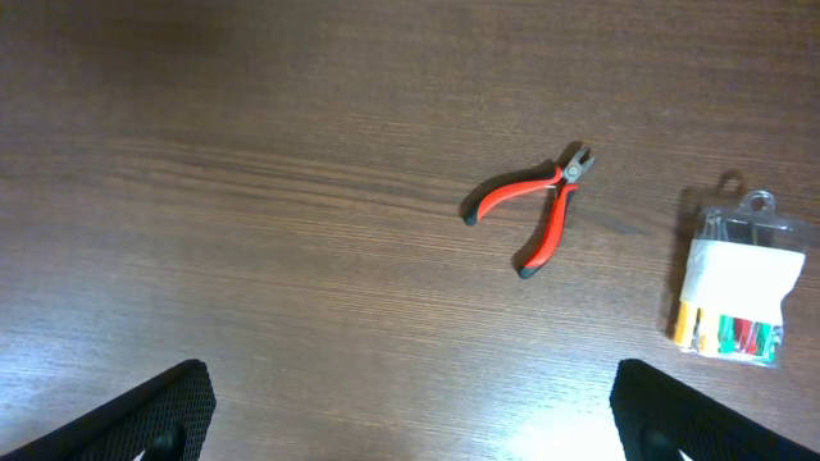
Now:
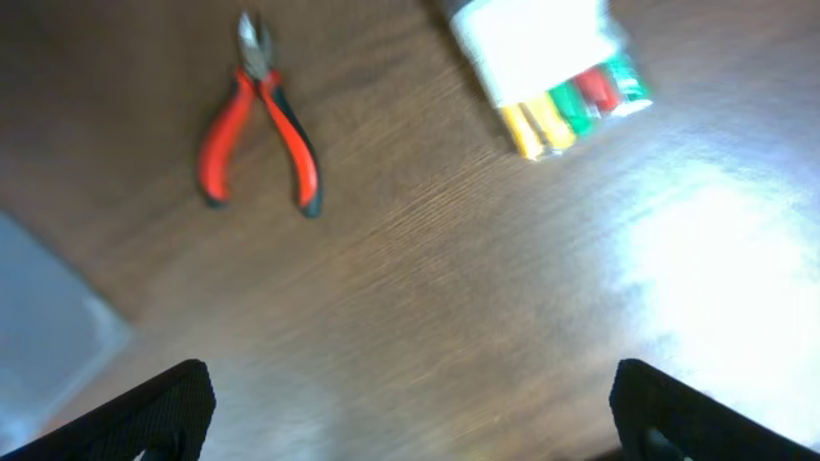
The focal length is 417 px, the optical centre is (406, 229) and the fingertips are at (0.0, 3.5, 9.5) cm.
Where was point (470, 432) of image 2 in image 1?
out of view
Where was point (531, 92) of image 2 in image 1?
[713, 308]
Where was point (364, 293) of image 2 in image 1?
[502, 350]
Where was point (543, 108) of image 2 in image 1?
[713, 321]
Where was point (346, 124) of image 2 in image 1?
[585, 242]
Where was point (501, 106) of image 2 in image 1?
[686, 302]
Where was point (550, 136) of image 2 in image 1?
[704, 340]
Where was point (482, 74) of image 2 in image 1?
[691, 278]
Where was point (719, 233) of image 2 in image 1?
out of view
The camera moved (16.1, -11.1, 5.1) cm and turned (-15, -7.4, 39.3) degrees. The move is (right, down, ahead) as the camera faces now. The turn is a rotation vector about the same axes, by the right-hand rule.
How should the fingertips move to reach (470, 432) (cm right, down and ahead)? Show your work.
Match in image 1: out of view, so can't triangulate
Depth ≈ 31.0 cm
Right of the camera = (x − centre x) × depth / focal length = (470 − 406) × 31.0 / 417 = 4.8 cm
Down from the camera = (y − centre y) × depth / focal length = (432 − 229) × 31.0 / 417 = 15.1 cm
Offset = (right, down, depth) − fingertips = (4.8, 15.1, 31.0) − (0.0, 3.5, 9.5) = (4.8, 11.6, 21.5) cm
Between the fingers? no
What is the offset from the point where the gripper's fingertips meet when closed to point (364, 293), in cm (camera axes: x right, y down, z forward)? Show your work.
Match in image 1: (502, 350)
Lens distortion: small
With the camera's turn undone = (502, 350) rotated by (15, 7.4, -39.3) degrees = (576, 141)
Parallax in x = 576 − 364 = 212 px
Pixels from centre = 576 − 406 = 170 px
Depth = (focal length × move right − pixels from centre × move ahead) / parallax = (417 × 16.1 − 170 × 5.1) / 212 = (6713.7 − 867) / 212 = 5846.7 / 212 = 27.6 cm
Right of the camera = (x − centre x) × depth / focal length = (364 − 406) × 27.6 / 417 = -2.8 cm
Down from the camera = (y − centre y) × depth / focal length = (293 − 229) × 27.6 / 417 = 4.2 cm
Offset = (right, down, depth) − fingertips = (-2.8, 4.2, 27.6) − (0.0, 3.5, 9.5) = (-2.8, 0.7, 18.1) cm
Between the fingers? no
